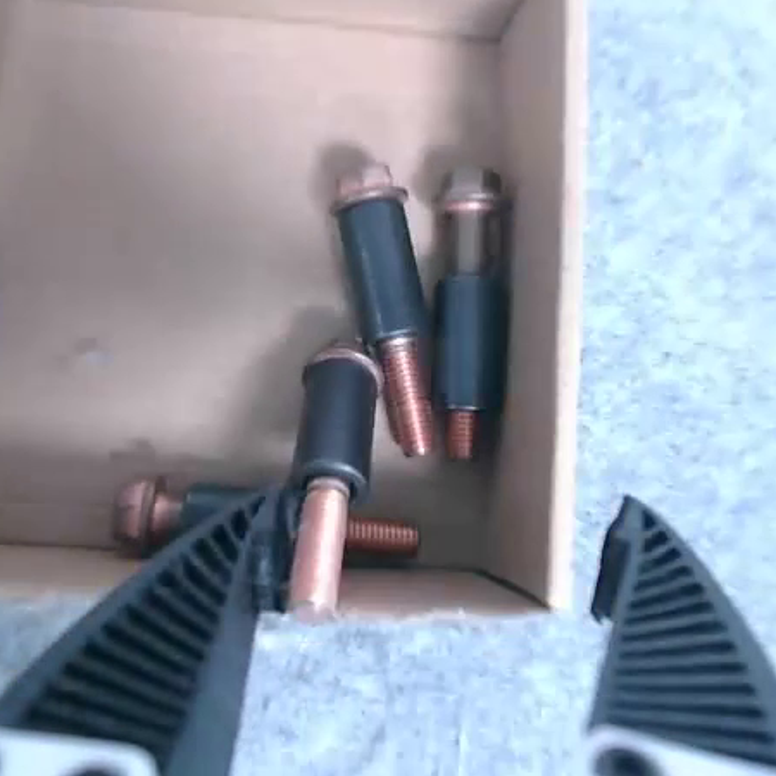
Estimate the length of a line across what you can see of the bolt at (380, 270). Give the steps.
Physical size ~ 7.6 cm
Endpoints: (363, 167), (413, 455)
Size in pixels = sqrt((413 - 363)**2 + (455 - 167)**2) = 292 px
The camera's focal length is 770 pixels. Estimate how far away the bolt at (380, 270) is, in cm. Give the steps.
Distance = focal length * physical size / size in pixels = 770 * 7.6 / 292 = 20.0 cm
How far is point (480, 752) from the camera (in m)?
0.202
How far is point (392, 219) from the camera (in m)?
0.197
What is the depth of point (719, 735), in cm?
8.2
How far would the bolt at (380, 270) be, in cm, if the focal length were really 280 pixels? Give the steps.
Distance = focal length * physical size / size in pixels = 280 * 7.6 / 292 = 7.3 cm
